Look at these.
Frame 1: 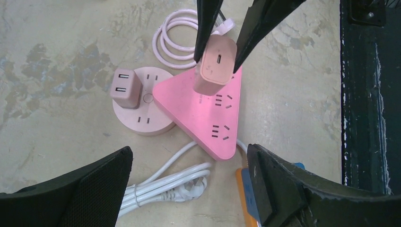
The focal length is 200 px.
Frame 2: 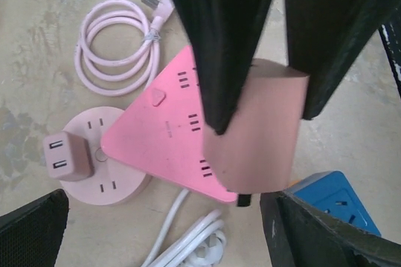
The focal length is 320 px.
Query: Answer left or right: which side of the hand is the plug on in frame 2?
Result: Left
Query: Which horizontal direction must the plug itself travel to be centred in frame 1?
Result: Right
